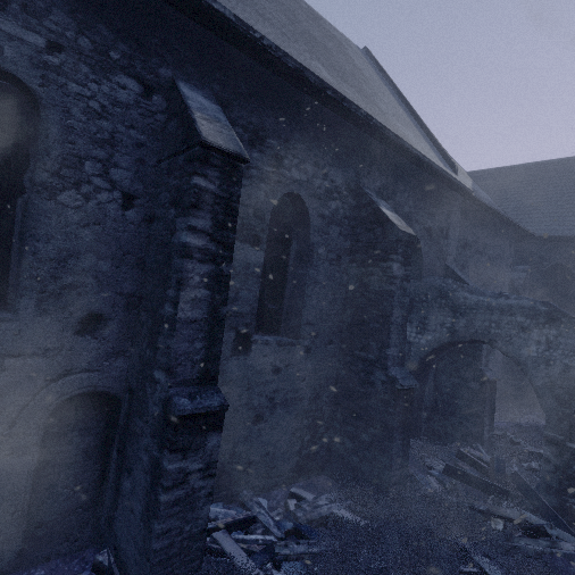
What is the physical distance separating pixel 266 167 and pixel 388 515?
605cm

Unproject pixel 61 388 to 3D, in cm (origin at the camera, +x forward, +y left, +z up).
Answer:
(429, 268, -118)

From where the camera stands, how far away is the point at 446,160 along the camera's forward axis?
37.2ft

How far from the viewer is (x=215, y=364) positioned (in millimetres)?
4236

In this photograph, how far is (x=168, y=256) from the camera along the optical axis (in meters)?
4.21

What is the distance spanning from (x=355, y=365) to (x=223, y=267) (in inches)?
163

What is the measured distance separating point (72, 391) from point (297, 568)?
11.1 feet

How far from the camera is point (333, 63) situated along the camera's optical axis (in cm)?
891

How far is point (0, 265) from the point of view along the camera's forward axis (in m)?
4.03

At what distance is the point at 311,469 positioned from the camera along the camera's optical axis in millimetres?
7391

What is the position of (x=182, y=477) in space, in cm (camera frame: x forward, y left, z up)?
(380, 108, -192)

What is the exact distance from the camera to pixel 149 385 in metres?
4.22

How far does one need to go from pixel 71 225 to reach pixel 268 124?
11.7 ft

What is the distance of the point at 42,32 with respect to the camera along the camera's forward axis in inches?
149

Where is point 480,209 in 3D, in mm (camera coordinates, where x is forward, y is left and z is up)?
(12876, -6727, 2769)

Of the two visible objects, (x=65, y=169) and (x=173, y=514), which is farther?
(x=65, y=169)

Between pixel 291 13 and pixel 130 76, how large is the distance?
6884mm

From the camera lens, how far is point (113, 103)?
434 cm

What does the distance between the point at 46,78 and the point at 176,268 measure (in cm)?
262

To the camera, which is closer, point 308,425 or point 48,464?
point 48,464

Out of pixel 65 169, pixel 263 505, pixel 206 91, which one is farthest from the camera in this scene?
pixel 263 505

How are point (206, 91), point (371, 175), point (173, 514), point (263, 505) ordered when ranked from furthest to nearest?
point (371, 175)
point (263, 505)
point (206, 91)
point (173, 514)

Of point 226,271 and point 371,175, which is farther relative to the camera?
point 371,175
